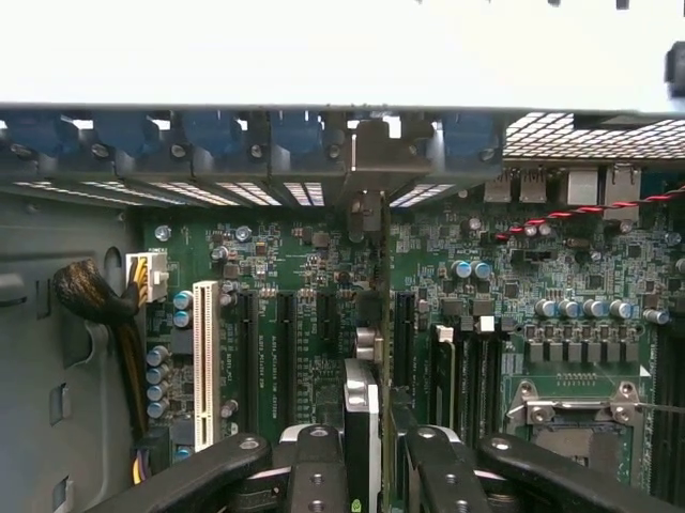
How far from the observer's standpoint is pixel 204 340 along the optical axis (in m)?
0.21

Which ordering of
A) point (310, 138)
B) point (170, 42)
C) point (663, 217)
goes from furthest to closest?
point (663, 217) → point (310, 138) → point (170, 42)

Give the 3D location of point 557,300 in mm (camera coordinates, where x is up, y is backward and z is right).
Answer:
(-21, -225, 116)

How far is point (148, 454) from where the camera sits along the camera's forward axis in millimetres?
201

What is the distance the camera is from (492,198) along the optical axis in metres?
0.21

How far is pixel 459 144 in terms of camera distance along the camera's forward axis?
0.349ft

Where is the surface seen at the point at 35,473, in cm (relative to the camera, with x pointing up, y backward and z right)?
(-7.7, -15.1, -11.1)

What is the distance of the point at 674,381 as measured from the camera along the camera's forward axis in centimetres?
22.7

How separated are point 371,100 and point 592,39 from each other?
0.04 m

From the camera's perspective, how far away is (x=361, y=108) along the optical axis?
0.07m

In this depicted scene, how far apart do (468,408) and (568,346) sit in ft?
0.20

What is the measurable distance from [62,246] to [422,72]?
156 mm

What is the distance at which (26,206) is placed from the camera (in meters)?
0.14

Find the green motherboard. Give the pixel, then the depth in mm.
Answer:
[300,267], 221 mm

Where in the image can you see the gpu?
(375, 321)

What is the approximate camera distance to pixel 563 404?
222 millimetres

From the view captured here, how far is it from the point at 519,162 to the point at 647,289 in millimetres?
109

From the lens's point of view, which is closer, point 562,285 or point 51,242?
point 51,242

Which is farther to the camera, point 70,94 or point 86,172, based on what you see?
point 86,172
